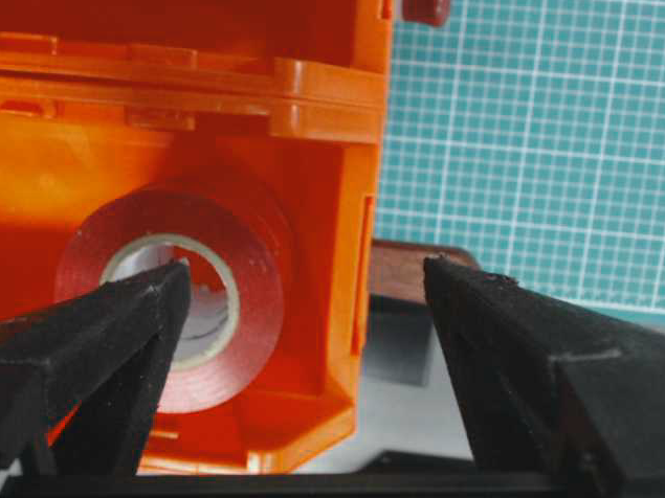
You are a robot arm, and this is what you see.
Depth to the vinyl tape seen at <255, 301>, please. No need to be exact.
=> 17 cm.
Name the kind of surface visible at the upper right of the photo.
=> A teal mat with a white grid
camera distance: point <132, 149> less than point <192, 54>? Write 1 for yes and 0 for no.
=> 0
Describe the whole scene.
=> An open orange plastic box fills much of the left side, with a roll of reddish-looking tape on a pale core inside it. To the right are a teal mat with a white grid and, below it, a partly hidden object with a brown part and a dark grey part on a pale surface. Two dark gripper fingers extend into view from the bottom left and bottom right.
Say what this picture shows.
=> A close view from above of a roll of tape inside an open orange plastic box, with two dark gripper fingers reaching in from the lower edge.
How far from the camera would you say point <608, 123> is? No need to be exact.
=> 43 cm.
